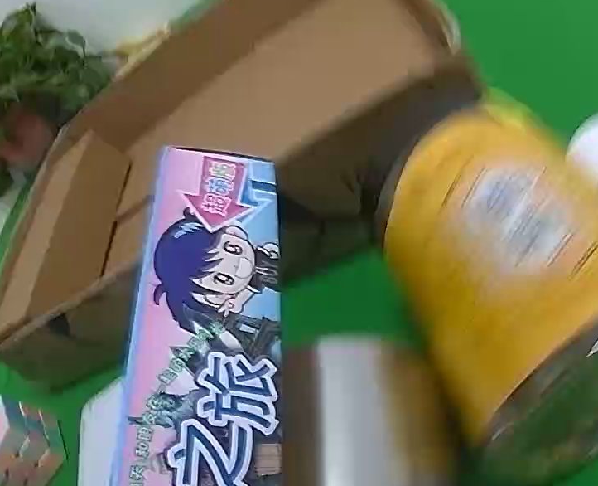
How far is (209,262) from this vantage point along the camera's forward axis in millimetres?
120

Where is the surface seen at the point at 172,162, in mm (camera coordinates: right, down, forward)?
(-35, -23, 141)

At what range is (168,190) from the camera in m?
0.134

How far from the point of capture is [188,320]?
0.108 meters

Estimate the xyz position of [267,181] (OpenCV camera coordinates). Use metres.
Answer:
(-0.008, -0.017, 0.143)

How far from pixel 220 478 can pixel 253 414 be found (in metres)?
0.015

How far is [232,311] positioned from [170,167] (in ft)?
0.164

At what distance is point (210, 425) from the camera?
94mm

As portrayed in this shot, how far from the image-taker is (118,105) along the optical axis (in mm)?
581

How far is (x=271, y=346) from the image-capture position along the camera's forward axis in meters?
0.110

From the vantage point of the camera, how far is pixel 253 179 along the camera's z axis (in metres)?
0.142

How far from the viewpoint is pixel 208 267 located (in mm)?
119

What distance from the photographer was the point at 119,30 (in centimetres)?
102.6

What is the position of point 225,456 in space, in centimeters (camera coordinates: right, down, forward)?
(-1.3, 4.1, 9.1)
